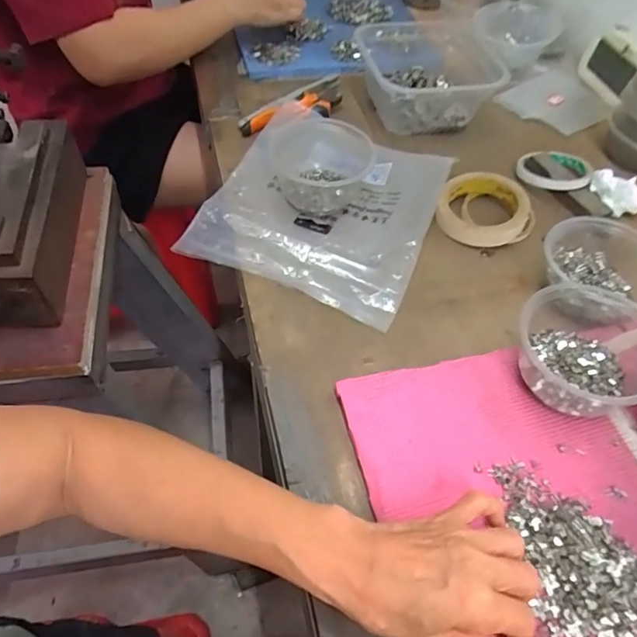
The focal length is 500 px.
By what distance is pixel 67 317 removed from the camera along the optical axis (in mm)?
502

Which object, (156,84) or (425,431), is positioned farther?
(156,84)

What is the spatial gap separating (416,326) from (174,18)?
516 mm

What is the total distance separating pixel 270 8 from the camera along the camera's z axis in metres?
0.724

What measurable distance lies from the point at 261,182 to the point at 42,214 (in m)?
0.231

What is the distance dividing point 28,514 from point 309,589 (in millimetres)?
176

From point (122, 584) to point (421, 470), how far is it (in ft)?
2.676

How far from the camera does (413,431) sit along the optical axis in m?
0.411

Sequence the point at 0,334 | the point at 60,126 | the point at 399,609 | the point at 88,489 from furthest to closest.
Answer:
the point at 60,126 > the point at 0,334 > the point at 88,489 > the point at 399,609

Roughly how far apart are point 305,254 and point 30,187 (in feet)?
0.889

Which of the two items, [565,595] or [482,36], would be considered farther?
[482,36]

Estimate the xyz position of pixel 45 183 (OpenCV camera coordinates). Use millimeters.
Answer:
(-265, -131, 486)

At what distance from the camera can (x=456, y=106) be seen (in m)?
0.647

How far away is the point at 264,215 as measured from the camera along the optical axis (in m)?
0.559

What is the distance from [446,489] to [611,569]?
0.118 metres

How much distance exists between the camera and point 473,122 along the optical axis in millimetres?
666

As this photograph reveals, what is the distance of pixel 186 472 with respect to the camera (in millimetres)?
327

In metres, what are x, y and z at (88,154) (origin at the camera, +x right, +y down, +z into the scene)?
(-0.359, -0.257, 0.781)

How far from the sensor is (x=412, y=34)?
73.3cm

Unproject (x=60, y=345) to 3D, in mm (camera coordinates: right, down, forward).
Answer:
(-249, 26, 484)

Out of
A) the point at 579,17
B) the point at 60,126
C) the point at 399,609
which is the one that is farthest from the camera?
the point at 579,17

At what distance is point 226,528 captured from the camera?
31.1 cm

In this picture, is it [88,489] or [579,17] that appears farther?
[579,17]
